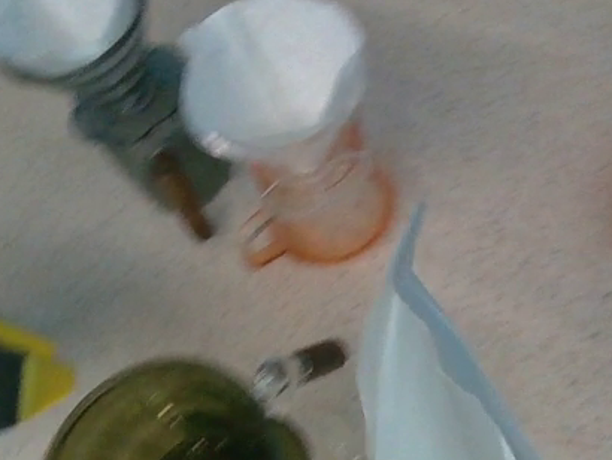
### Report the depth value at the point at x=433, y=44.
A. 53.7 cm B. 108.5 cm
A

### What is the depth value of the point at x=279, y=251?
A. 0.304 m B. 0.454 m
B

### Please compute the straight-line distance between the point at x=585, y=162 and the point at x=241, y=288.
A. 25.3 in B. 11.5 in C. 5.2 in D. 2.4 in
B

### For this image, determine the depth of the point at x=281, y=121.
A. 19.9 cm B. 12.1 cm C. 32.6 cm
C

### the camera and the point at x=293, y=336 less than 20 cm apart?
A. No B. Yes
A

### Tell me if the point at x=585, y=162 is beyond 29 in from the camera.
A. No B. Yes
A

